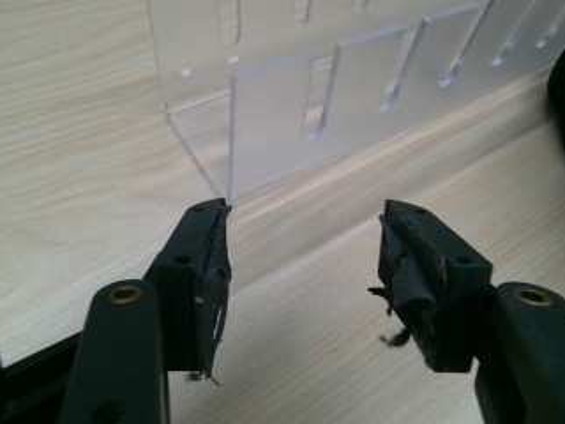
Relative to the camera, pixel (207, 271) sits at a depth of 81 millimeters.
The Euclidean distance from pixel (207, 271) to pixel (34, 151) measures 138 millimeters.
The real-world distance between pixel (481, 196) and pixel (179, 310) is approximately 167 millimeters.
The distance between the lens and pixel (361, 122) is 167 millimeters.
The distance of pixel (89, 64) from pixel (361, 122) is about 151 millimeters.
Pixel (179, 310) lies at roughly 74 millimeters from the camera.
